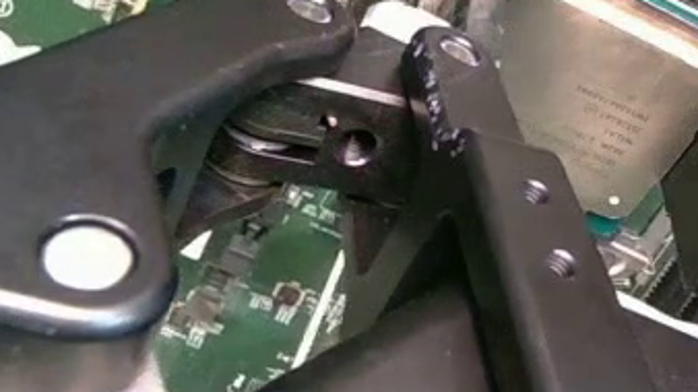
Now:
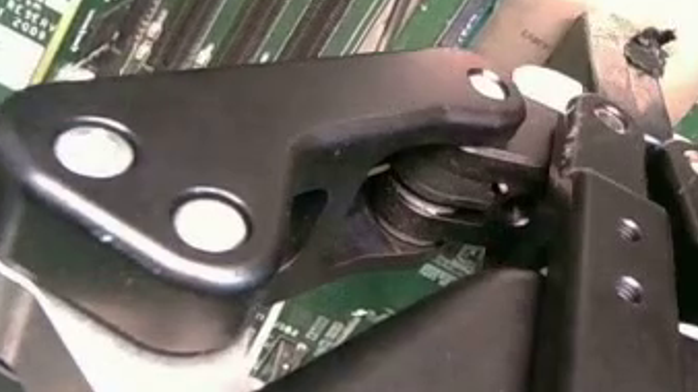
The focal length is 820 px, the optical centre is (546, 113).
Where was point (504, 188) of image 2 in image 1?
moved
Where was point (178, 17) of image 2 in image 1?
hidden
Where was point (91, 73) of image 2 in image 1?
hidden
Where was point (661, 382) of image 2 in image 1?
on the gripper
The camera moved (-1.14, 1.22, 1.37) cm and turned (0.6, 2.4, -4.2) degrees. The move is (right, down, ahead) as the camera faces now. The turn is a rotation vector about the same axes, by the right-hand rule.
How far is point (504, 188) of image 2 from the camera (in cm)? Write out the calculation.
Same point in image 1: it moved, so can't triangulate
Depth ≈ 11.2 cm
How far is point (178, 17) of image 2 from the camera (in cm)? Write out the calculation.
Same point in image 1: hidden, so can't triangulate
Depth ≈ 15.1 cm
